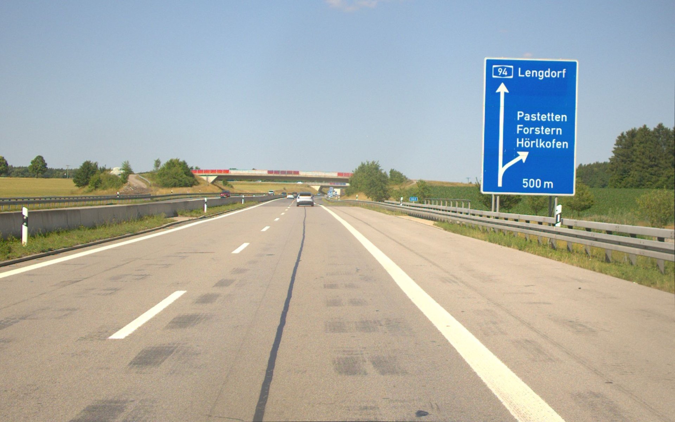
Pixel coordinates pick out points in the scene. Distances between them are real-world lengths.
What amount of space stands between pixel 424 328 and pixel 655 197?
219 ft

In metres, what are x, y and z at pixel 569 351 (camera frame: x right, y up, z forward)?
(2.31, -1.41, 11.88)

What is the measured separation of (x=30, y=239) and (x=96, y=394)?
23820 millimetres

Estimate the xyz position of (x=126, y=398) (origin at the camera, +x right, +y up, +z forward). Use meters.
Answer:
(-1.58, -1.44, 9.10)

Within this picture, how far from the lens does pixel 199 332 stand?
13.4m

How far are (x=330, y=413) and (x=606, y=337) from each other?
5493 millimetres

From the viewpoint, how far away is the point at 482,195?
49.9 metres

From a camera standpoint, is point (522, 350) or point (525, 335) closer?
point (522, 350)

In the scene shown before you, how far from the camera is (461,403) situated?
895cm

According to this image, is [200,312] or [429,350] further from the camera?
[200,312]

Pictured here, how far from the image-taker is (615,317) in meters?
15.1

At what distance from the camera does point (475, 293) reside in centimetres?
1894

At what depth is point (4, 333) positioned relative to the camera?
1325 cm

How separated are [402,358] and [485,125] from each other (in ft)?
129

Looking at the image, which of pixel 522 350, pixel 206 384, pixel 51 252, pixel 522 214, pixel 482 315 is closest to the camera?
pixel 206 384

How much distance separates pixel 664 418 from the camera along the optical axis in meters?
8.38

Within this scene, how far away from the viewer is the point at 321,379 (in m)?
10.1

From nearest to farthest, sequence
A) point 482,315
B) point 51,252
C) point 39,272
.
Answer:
point 482,315
point 39,272
point 51,252

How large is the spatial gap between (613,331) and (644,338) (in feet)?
2.10

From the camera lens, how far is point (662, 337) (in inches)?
516

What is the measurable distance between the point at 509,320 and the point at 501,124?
35700 mm

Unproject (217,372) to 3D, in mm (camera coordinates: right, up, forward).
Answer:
(-1020, -1425, 10391)

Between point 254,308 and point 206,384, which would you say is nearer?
point 206,384
